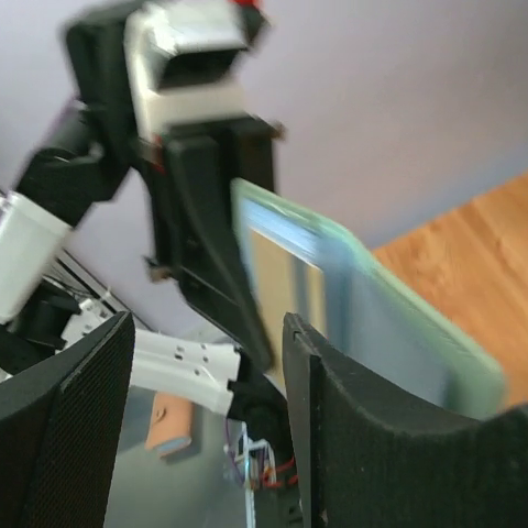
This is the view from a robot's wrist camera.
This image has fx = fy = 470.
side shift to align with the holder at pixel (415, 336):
right by 6 centimeters
